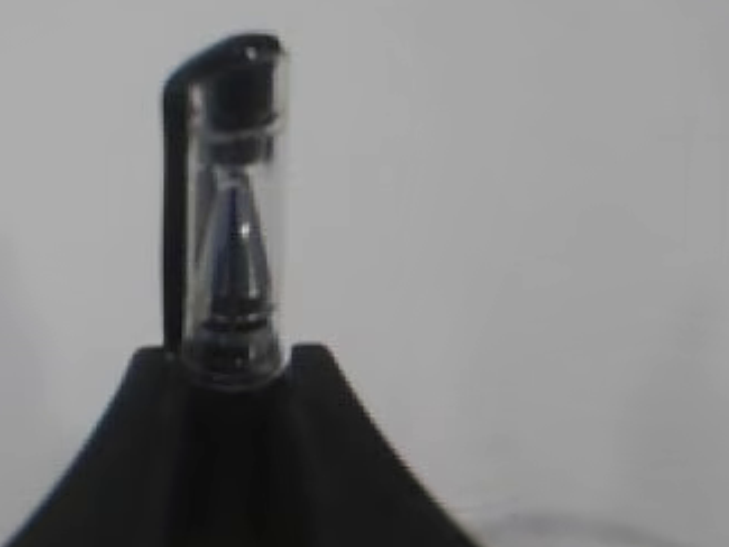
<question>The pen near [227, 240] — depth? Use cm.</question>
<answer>10.7cm.</answer>
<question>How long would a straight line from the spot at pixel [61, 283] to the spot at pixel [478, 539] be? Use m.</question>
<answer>0.174m.</answer>
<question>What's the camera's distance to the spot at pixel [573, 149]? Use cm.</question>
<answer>51.2cm.</answer>
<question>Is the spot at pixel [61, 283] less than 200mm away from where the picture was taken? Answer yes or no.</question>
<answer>No.</answer>
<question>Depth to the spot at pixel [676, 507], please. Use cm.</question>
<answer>41.1cm.</answer>
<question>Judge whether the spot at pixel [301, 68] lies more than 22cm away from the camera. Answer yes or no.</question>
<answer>Yes.</answer>
